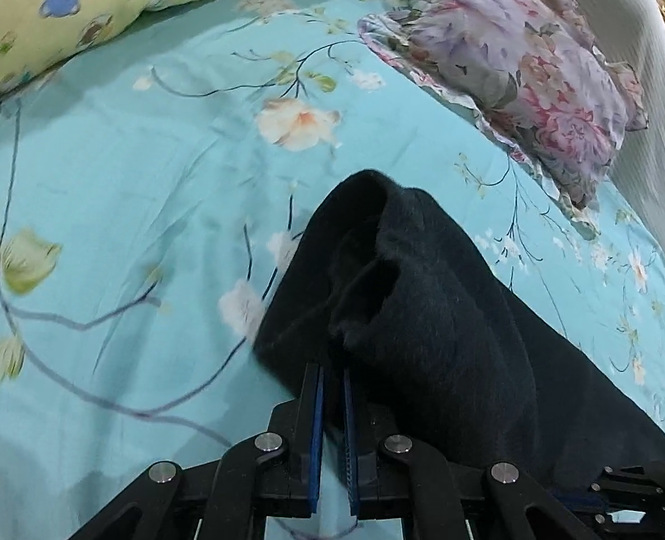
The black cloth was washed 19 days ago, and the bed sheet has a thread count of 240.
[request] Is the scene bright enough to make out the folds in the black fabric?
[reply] Yes, the light is good enough to see the main folds, though the fabric's darkest parts show little detail.
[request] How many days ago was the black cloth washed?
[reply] The black cloth was washed 19 days ago.
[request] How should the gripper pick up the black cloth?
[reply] Pinch a raised fold of the black cloth gently and lift slowly so it doesn't snag the sheet beneath.
[request] Tell me if the turquoise floral bed sheet located at <117, 191> is nearer to the camera than 30cm. Reply YES or NO.
[reply] YES
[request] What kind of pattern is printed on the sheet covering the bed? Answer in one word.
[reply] Floral
